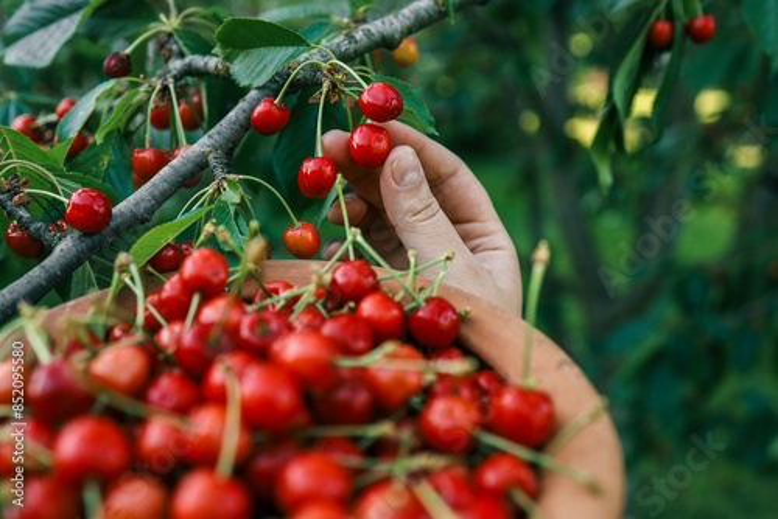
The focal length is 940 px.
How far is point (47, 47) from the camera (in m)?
0.464
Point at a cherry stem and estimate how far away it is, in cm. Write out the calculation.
Pixel: (532, 303)
Edges: (523, 384), (542, 240)
Apparent size = sqrt((542 - 523)**2 + (384 - 240)**2) = 145 px
True size ~ 4.8 cm
Depth = focal length * true size / apparent size = 940 * 4.8 / 145 = 31.1 cm
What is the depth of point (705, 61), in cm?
59.4
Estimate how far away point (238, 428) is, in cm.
27.6
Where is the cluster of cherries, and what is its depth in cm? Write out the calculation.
Pixel: (358, 142)
Edges: (259, 132), (402, 112)
Apparent size = sqrt((402 - 259)**2 + (132 - 112)**2) = 144 px
True size ~ 6.1 cm
Depth = focal length * true size / apparent size = 940 * 6.1 / 144 = 39.8 cm
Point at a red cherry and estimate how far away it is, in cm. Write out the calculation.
Pixel: (91, 449)
Edges: (53, 452), (129, 448)
Apparent size = sqrt((129 - 53)**2 + (452 - 448)**2) = 76 px
True size ~ 2.2 cm
Depth = focal length * true size / apparent size = 940 * 2.2 / 76 = 27.2 cm
